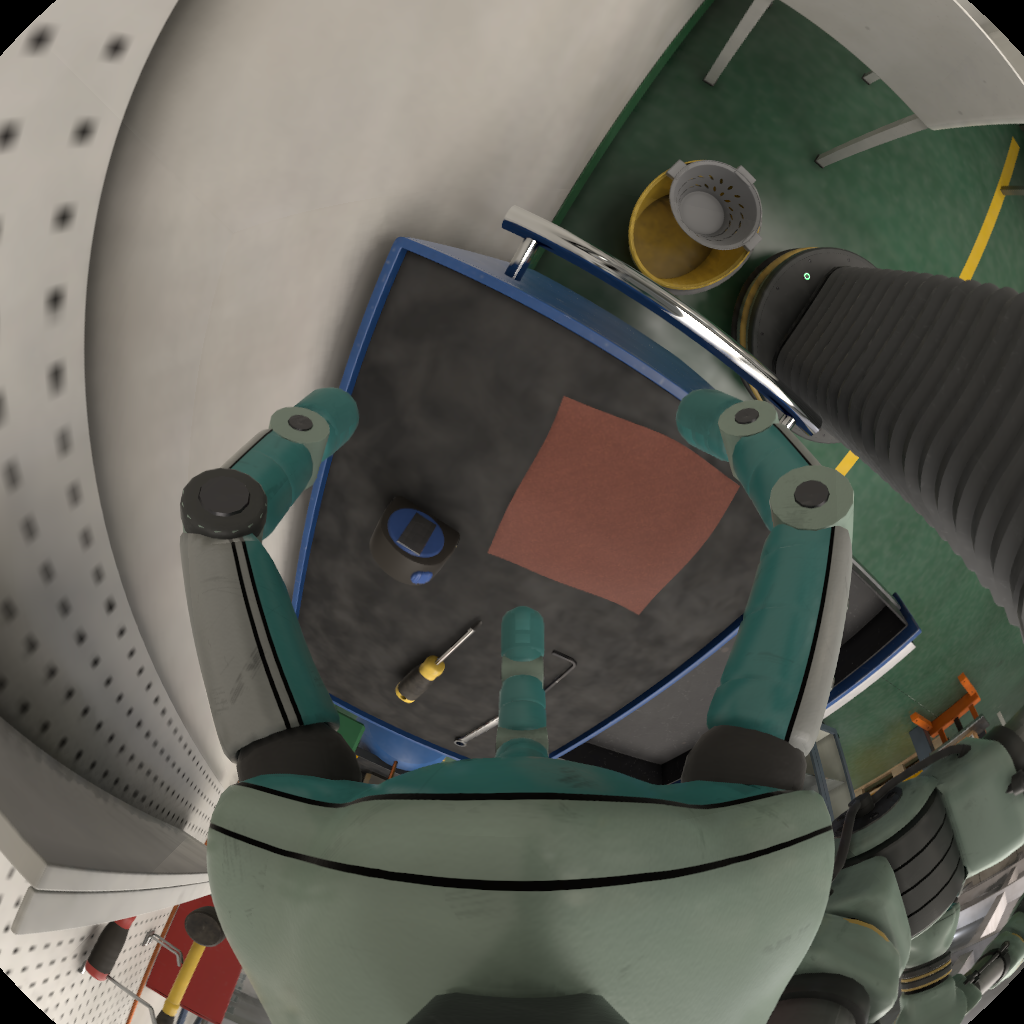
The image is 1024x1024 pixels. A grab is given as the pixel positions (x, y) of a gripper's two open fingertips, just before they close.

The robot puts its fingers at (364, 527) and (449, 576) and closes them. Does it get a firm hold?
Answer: Yes

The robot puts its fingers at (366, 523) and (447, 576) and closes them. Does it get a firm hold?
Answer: Yes

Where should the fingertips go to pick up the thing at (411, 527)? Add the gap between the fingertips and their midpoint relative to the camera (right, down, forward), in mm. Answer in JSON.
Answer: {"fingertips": [[370, 514], [451, 570]], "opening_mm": 87, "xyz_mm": [-89, 27, 355]}

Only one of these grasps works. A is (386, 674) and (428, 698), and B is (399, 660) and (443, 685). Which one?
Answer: B

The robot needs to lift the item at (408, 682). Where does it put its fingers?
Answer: [[423, 648], [454, 666]]

